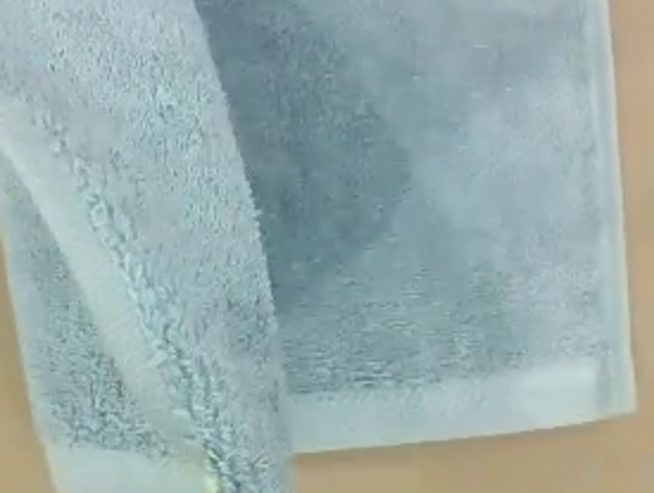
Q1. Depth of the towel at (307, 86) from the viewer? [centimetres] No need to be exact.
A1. The depth is 24 cm.

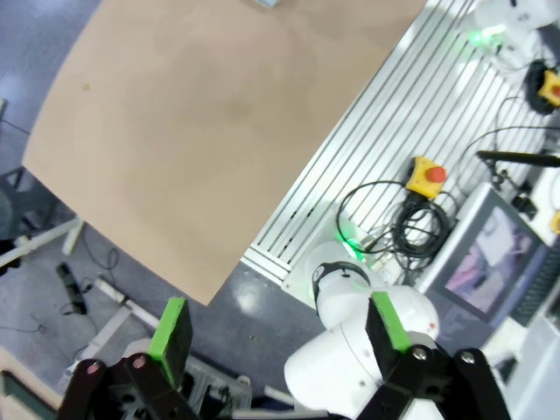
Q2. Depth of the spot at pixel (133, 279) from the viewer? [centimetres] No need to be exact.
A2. The depth is 164 cm.

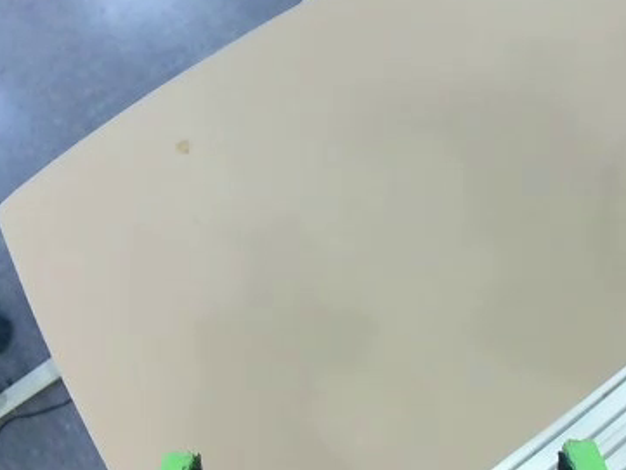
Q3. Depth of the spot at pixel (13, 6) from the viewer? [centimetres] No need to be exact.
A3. The depth is 221 cm.

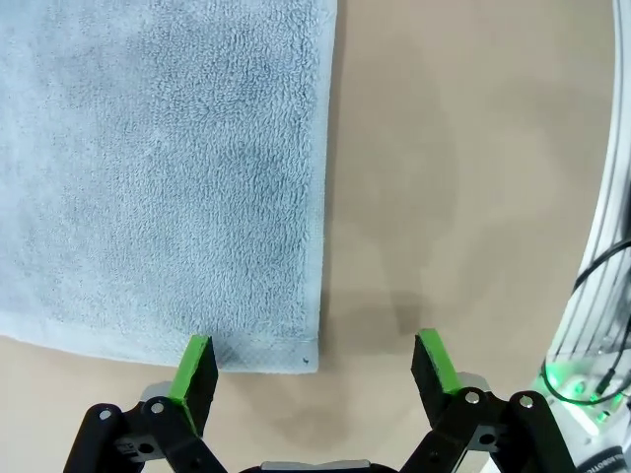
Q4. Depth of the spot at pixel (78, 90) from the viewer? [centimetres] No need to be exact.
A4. The depth is 11 cm.

